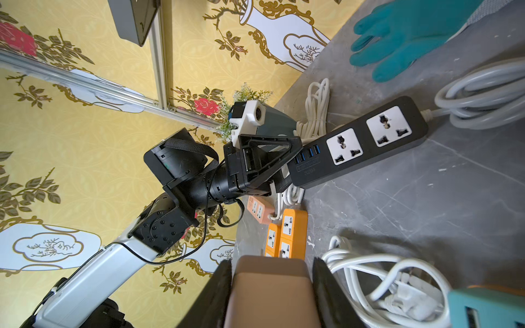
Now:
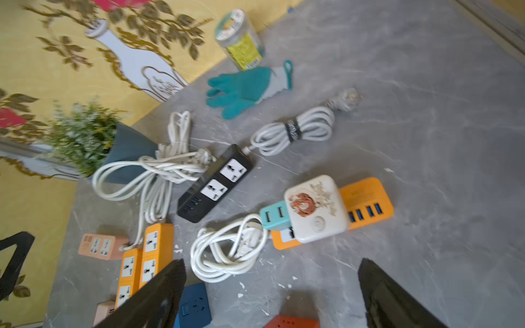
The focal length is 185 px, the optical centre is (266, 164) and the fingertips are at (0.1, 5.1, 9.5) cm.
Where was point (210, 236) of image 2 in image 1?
[348, 256]
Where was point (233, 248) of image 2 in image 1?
[378, 291]
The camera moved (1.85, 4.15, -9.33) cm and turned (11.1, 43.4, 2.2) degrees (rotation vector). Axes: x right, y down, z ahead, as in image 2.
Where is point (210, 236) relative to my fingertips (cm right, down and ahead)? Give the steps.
Match in image 1: (348, 256)
Lens distortion: small
With the camera's turn undone = (348, 256) rotated by (-11.1, -43.4, -2.2) degrees = (206, 301)
Shift in y = 301 - 236 = 65 px
Pixels from centre = 301 - 164 = 137 px
Depth = (focal length * move down - pixels from centre * move ahead) / shift = (185 * 4.15 - 137 * (-9.33)) / 65 = (767.75 - (-1278.21)) / 65 = 2045.96 / 65 = 31.5 cm
Right of the camera: about -9.6 cm
Down from the camera: about 11.4 cm
Offset = (right, down, depth) - fingertips = (-9.6, 11.4, 31.5) - (0.1, 5.1, 9.5) = (-9.7, 6.3, 22.0) cm
Is that point where the fingertips would close? no
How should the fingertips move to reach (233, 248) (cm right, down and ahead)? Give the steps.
Match in image 1: (378, 291)
Lens distortion: small
With the camera's turn undone = (378, 291) rotated by (-11.1, -43.4, -2.2) degrees = (235, 325)
Shift in y = 325 - 248 = 77 px
Pixels from centre = 325 - 164 = 161 px
Depth = (focal length * move down - pixels from centre * move ahead) / shift = (185 * 4.15 - 161 * (-9.33)) / 77 = (767.75 - (-1502.13)) / 77 = 2269.88 / 77 = 29.5 cm
Right of the camera: about -5.3 cm
Down from the camera: about 12.6 cm
Offset = (right, down, depth) - fingertips = (-5.3, 12.6, 29.5) - (0.1, 5.1, 9.5) = (-5.4, 7.5, 20.0) cm
Is that point where the fingertips would close? no
